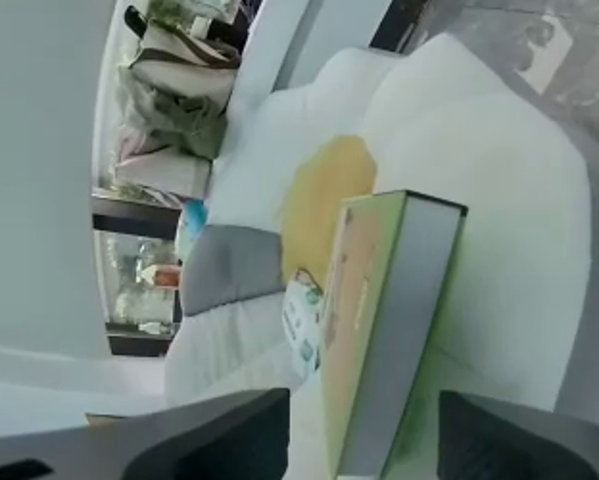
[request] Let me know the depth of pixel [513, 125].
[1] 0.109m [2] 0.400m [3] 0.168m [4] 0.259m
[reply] [3]
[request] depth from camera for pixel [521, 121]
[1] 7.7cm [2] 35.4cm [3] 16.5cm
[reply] [3]
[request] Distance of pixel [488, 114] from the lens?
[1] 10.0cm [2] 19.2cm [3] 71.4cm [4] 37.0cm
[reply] [2]
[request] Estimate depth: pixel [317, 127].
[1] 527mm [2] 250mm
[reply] [1]
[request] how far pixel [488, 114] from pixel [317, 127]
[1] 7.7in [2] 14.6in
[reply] [2]
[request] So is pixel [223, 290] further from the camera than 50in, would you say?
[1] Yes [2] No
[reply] [2]
